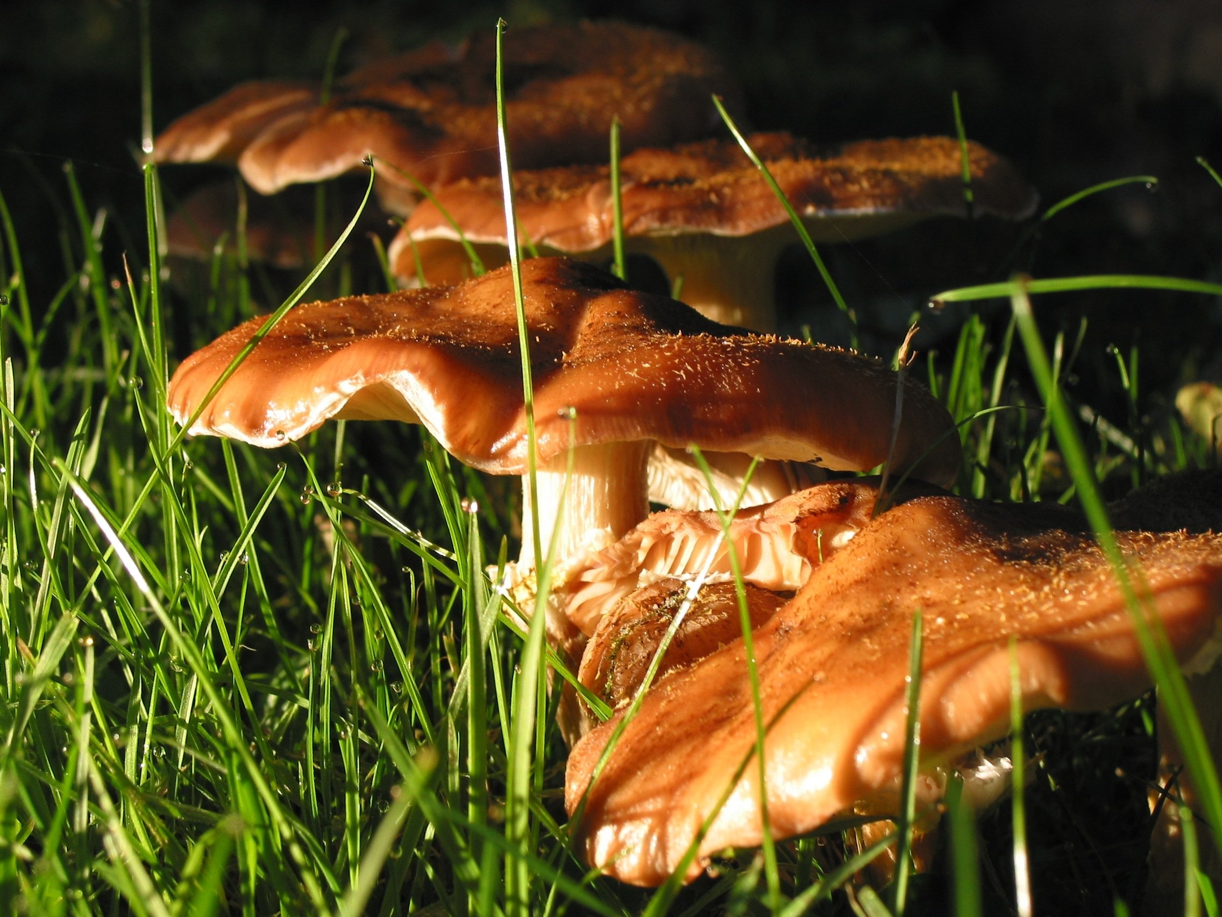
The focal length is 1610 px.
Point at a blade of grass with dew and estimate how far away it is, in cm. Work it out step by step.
Position in the image: (231, 368)
Edge pixels: (84, 588), (370, 167)
Span in pixels = sqrt((370 - 84)**2 + (588 - 167)**2) = 509 px
Real span ~ 6.1 cm
Depth = focal length * real span / span in pixels = 1610 * 6.1 / 509 = 19.3 cm
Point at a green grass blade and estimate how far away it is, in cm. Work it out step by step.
Position in the image: (793, 220)
Edge pixels: (715, 96), (857, 347)
Span in pixels = sqrt((857 - 715)**2 + (347 - 96)**2) = 288 px
Real span ~ 4.1 cm
Depth = focal length * real span / span in pixels = 1610 * 4.1 / 288 = 22.9 cm
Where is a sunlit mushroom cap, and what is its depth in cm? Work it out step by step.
Position in the image: (572, 368)
Edge pixels: (193, 356), (945, 411)
Span in pixels = sqrt((945 - 193)**2 + (411 - 356)**2) = 754 px
Real span ~ 8.8 cm
Depth = focal length * real span / span in pixels = 1610 * 8.8 / 754 = 18.8 cm
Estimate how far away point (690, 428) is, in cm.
17.9
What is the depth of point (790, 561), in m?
0.195
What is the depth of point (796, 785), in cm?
15.6
